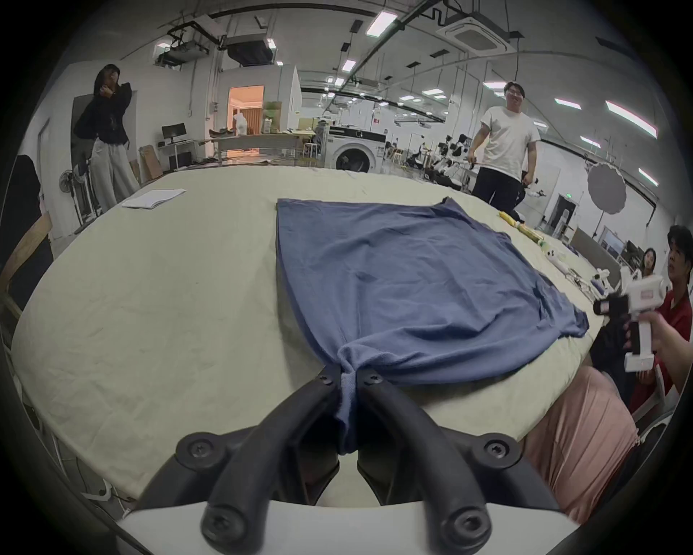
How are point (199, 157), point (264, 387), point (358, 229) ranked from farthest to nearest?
point (199, 157) → point (358, 229) → point (264, 387)

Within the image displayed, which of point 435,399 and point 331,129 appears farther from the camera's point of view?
point 331,129

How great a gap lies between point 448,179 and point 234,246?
5255mm

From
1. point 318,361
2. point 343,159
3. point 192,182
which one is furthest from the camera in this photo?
point 343,159

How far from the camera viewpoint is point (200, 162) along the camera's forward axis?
4.158m

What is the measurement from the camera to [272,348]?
0.580ft

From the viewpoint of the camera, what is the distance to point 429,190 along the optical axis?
90.2 cm

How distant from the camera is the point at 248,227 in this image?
0.342 meters

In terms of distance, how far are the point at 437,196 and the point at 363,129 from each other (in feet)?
4.605

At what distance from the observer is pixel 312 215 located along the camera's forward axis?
15.26 inches

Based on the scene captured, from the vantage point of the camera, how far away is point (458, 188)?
431.4cm

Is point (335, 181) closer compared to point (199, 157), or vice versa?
point (335, 181)

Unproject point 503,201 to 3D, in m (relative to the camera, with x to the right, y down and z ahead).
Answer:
(1.446, -0.706, 1.441)

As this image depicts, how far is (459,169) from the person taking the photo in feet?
14.466

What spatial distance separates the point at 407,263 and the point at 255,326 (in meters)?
0.231

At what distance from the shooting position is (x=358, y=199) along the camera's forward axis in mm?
558

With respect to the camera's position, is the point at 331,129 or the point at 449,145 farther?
the point at 449,145

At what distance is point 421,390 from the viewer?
138 mm

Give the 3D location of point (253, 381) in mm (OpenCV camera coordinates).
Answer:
(-79, 87, 148)

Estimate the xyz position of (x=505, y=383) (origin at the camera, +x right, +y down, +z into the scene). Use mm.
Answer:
(190, 126, 174)

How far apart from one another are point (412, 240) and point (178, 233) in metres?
0.447

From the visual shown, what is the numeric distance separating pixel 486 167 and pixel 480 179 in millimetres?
131

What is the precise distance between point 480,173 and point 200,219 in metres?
2.094
